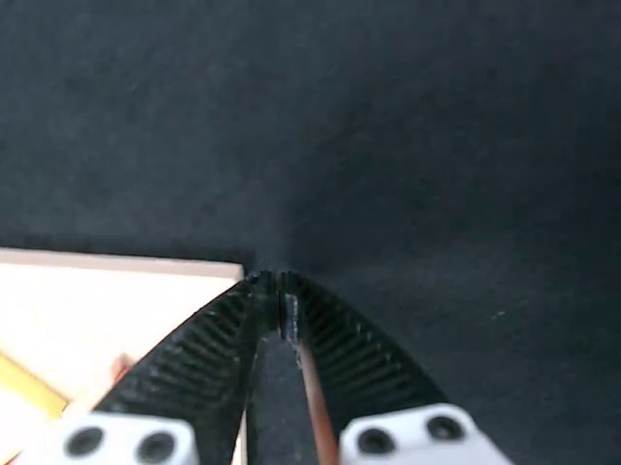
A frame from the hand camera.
Please report the distance between the lens and the point at (559, 241). Answer: 12.3 cm.
Please report the distance between the lens and the point at (21, 410). Answer: 15.9 cm.
Please report the distance between the lens and the point at (178, 421). Answer: 7.8 cm.
Please report the distance between the lens and the point at (576, 58). Answer: 10.4 cm.
Please report the distance between the lens and the point at (407, 363). Answer: 9.4 cm.
Please report the distance between the lens and the point at (330, 289). Answer: 13.5 cm.
Quick sanity check: the point at (89, 133) more than 6 cm out from the camera? (yes/no) Answer: Yes.
I'm wondering how far the point at (178, 421) is from the point at (559, 241). Answer: 10.7 cm.
